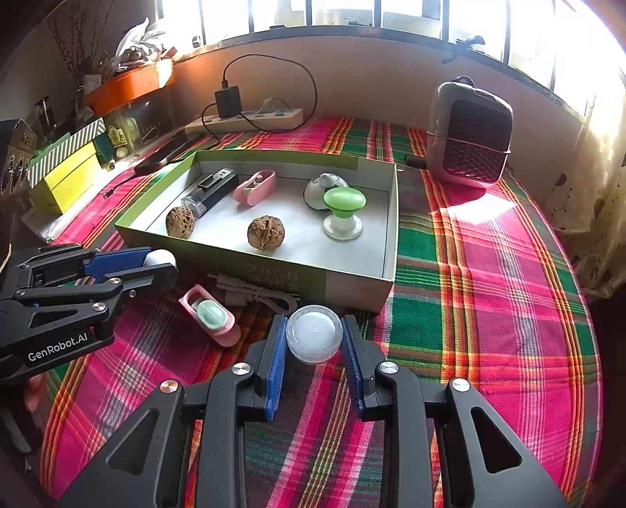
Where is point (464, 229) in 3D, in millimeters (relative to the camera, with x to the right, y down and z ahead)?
(154, -33, 205)

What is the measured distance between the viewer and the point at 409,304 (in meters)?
0.154

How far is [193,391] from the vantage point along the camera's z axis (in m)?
0.069

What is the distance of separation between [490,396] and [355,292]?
11.7 centimetres

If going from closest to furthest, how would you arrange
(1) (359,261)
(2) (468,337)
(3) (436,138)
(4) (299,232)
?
(2) (468,337), (1) (359,261), (4) (299,232), (3) (436,138)

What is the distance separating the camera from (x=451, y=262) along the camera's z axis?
0.178 metres

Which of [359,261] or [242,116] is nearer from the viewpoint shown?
[359,261]

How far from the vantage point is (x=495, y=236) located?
0.648 feet

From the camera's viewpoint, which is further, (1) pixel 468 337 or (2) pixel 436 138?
(2) pixel 436 138

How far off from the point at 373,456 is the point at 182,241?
0.582 feet

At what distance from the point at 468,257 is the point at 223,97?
19.56 inches

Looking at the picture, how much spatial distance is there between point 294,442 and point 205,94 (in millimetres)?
698

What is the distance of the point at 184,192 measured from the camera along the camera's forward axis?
0.256 meters

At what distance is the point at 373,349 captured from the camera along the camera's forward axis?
0.299 ft

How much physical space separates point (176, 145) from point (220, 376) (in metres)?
0.453

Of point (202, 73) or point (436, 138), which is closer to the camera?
point (436, 138)

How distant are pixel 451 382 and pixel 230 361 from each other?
119 mm

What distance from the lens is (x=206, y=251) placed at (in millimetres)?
149

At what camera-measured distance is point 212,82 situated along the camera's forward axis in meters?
0.442

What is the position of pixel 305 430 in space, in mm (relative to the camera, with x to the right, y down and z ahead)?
(-3, 89, 105)

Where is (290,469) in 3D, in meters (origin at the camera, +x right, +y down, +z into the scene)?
(-0.011, 0.107, 0.090)

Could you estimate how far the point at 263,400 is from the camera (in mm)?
67

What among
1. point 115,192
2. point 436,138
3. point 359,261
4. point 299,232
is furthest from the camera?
point 115,192
